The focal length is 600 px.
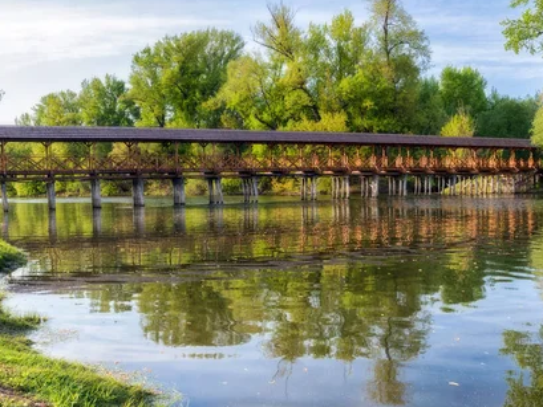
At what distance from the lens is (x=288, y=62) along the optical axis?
58.0 meters

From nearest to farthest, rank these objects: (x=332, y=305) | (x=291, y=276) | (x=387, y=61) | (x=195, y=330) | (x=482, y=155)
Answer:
(x=195, y=330) → (x=332, y=305) → (x=291, y=276) → (x=387, y=61) → (x=482, y=155)

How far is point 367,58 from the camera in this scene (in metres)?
57.9

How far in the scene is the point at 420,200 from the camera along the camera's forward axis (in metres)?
44.7

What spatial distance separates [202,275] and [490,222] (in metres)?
16.8

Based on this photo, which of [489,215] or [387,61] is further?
[387,61]

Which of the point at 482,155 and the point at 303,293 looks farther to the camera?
the point at 482,155

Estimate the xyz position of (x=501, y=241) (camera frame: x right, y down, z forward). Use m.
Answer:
(7.01, 1.18, 19.12)

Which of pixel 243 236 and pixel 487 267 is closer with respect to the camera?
pixel 487 267

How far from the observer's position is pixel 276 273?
13.6m

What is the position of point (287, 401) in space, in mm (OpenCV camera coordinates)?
(156, 1986, 6085)

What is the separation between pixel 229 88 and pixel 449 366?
54032 mm

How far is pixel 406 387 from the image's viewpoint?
21.4ft

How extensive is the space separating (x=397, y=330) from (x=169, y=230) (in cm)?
1718

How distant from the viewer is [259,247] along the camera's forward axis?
18.5m

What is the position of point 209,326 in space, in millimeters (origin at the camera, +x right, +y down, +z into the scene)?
(-926, 1829, 8886)

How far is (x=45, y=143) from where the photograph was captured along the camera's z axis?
3745 cm

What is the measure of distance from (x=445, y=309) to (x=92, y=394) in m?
6.41

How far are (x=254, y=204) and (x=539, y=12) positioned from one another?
2229 centimetres

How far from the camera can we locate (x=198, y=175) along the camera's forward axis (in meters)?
42.1

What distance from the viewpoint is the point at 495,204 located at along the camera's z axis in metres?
39.0

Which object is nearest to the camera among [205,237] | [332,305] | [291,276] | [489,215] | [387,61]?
[332,305]

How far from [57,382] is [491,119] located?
7986cm
